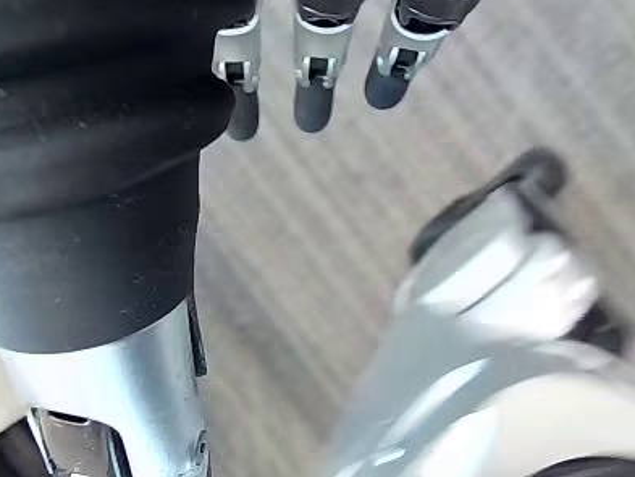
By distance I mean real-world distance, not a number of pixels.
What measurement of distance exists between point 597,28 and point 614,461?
1.412 ft

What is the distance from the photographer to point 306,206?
0.597m

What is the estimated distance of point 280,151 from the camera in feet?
1.937

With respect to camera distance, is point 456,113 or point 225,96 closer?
point 225,96

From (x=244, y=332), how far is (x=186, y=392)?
61.4 cm

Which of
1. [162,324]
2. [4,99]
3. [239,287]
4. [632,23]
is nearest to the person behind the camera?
[4,99]

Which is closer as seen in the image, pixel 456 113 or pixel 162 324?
pixel 162 324

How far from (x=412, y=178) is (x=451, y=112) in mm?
78

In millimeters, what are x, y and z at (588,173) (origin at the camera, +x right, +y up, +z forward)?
(256, 62, 501)

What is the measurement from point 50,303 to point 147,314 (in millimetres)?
12

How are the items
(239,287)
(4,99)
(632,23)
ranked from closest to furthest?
1. (4,99)
2. (632,23)
3. (239,287)

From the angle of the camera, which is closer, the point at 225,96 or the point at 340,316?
the point at 225,96

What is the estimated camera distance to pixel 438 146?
1.754ft

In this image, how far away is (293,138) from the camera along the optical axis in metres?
0.584

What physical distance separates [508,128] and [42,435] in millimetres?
515

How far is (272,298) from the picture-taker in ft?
2.118

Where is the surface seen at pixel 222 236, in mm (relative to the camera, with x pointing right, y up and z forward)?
(-129, 2, 649)

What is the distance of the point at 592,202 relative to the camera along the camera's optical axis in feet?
1.657

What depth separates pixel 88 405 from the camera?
0.067m

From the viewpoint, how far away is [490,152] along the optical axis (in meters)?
0.522

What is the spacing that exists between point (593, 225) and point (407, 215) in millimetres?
174

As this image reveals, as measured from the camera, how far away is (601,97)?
19.10 inches

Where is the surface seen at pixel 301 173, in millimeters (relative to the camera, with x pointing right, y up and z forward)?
(-20, 77, 589)
